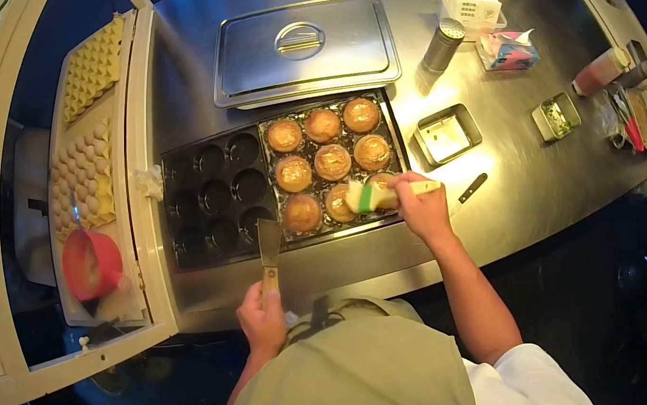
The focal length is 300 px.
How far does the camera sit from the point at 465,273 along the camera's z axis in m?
0.381

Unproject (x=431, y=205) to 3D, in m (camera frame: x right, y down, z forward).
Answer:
(0.157, 0.005, 0.411)

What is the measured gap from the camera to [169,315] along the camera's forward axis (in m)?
0.623

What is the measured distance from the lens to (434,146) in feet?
2.048

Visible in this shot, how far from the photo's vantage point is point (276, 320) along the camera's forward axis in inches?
16.67

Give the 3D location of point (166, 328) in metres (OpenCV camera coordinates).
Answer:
(-0.377, 0.307, 0.585)

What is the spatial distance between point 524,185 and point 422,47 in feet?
1.537

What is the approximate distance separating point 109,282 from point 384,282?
0.651 m

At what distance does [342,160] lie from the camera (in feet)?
1.951

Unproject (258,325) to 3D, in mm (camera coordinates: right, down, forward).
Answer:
(-100, 189, 415)

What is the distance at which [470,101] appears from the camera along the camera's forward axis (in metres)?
0.659

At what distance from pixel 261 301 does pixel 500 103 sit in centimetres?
71.3

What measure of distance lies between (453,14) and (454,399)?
2.521 feet

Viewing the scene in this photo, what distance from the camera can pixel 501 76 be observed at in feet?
2.051

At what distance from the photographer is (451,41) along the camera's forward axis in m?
0.505

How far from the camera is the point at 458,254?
38.9 centimetres

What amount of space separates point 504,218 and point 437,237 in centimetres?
32.9
